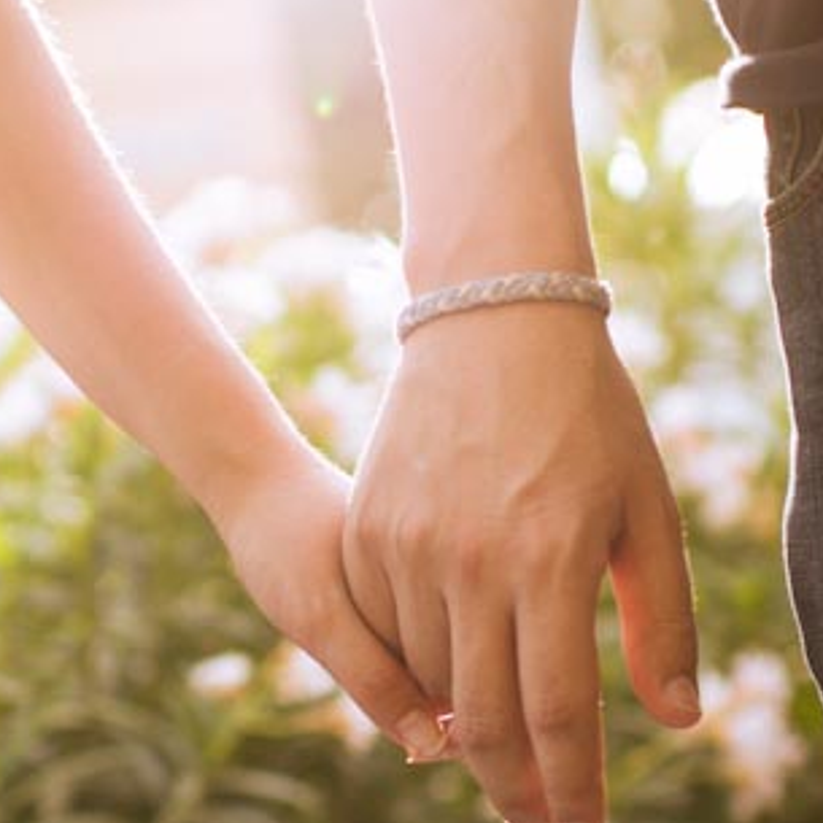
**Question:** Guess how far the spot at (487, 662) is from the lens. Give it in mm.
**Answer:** About 933mm from the camera.

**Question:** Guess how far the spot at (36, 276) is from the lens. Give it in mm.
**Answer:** About 994mm from the camera.

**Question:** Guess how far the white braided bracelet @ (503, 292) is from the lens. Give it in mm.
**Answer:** About 948mm from the camera.

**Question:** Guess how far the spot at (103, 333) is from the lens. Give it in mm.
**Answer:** About 998mm from the camera.

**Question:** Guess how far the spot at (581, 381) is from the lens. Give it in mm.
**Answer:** About 941mm from the camera.

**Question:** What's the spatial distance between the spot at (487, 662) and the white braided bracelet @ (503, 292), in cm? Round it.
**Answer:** About 12cm, straight-line.

